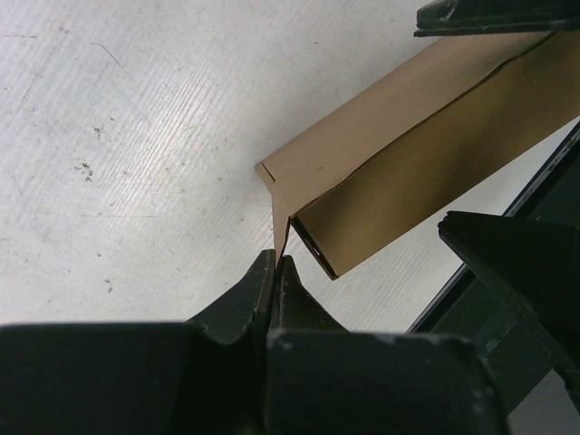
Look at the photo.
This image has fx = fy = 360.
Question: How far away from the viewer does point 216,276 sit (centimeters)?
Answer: 25.4cm.

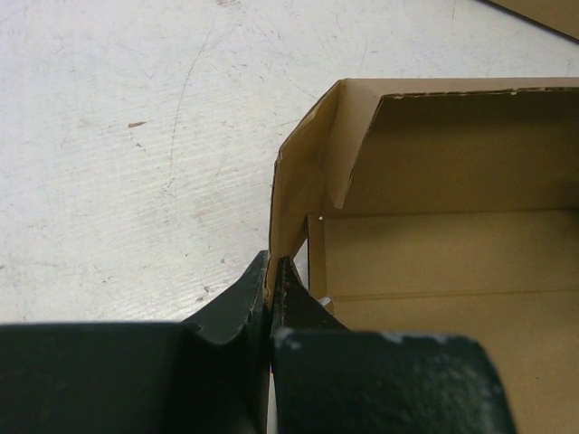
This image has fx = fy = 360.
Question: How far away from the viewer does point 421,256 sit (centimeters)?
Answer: 21.5cm.

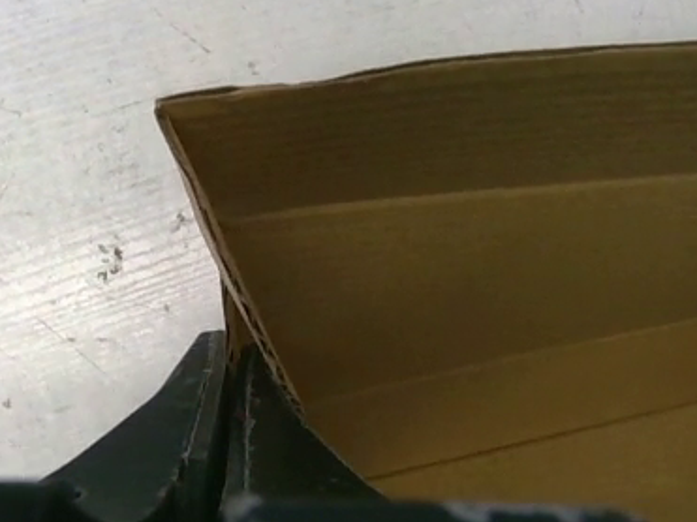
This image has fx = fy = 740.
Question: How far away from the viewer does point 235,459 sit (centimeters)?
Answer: 8.6cm.

